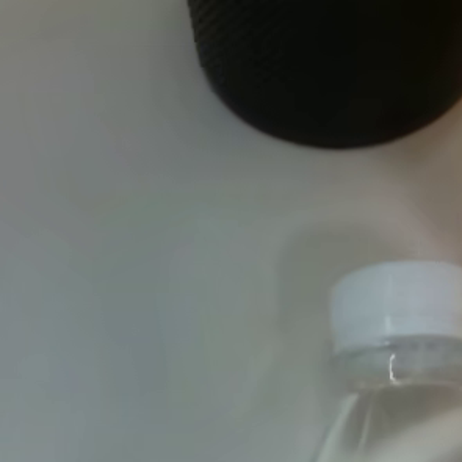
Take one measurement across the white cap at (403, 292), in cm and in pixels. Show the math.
Real span ≈ 1.6 cm
Opposite edges: (401, 261), (407, 335)
Span in pixels = √((407 - 401)² + (335 - 261)²) = 74 px
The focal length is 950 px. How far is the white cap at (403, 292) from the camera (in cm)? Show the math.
Depth = focal length × real span / span in pixels = 950 × 1.6 / 74 = 20.5 cm
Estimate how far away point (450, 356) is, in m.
0.199
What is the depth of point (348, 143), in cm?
24.7
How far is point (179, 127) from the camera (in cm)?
25.7
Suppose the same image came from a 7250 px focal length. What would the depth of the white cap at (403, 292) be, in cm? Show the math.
Depth = focal length × real span / span in pixels = 7250 × 1.6 / 74 = 156.8 cm
